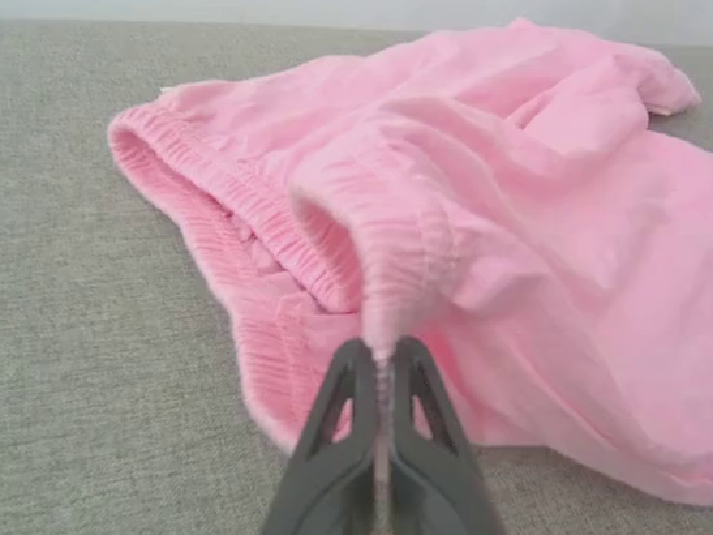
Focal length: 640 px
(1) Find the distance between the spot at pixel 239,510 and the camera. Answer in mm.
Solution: It's about 162 millimeters away.
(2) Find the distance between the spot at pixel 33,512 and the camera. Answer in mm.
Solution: It's about 154 millimeters away.
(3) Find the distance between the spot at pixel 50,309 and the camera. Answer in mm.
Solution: It's about 193 millimeters away.
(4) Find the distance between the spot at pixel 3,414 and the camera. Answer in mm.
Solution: It's about 169 millimeters away.
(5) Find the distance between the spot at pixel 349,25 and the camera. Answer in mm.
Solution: It's about 579 millimeters away.
